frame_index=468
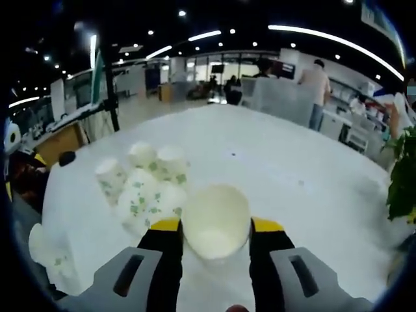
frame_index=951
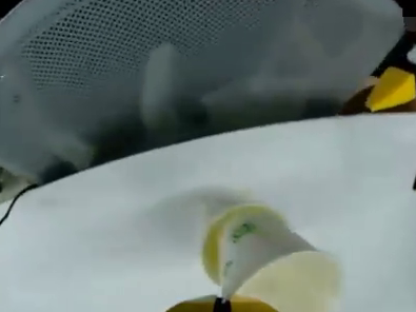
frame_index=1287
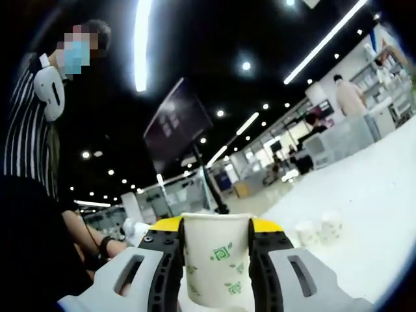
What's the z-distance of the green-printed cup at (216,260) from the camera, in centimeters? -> 8.9
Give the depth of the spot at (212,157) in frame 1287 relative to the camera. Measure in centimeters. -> 536.0
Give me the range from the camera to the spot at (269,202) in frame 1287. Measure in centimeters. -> 341.4
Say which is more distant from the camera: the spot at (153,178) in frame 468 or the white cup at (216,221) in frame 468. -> spot at (153,178) in frame 468
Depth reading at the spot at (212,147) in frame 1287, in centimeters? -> 529.1
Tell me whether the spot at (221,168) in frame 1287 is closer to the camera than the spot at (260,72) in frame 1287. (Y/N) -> N
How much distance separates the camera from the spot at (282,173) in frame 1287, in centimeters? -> 490.8
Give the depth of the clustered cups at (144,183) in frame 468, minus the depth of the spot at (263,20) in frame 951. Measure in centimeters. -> 3.3
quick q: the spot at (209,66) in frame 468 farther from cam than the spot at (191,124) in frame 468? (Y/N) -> Y
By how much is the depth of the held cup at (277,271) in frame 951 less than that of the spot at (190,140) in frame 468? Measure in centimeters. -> 37.2
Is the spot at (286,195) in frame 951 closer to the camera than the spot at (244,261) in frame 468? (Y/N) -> N
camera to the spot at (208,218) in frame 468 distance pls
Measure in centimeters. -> 10.1
